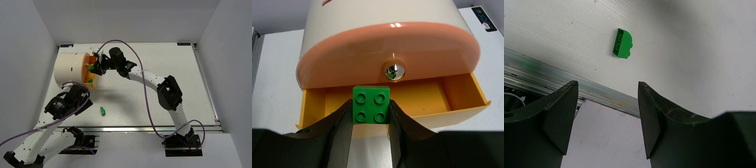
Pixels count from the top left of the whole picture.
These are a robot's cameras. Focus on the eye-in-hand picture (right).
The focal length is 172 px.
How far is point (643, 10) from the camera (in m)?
0.313
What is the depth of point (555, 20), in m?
0.277
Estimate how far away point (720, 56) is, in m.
0.403
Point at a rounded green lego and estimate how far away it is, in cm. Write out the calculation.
Pixel: (623, 43)
Opposite edges: (619, 58), (627, 31)
Apparent size = sqrt((627 - 619)^2 + (58 - 31)^2) = 28 px
Physical size ≈ 4.7 cm
Distance = focal length * physical size / apparent size = 172 * 4.7 / 28 = 28.9 cm
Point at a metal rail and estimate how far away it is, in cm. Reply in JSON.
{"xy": [529, 68], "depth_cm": 29.4}
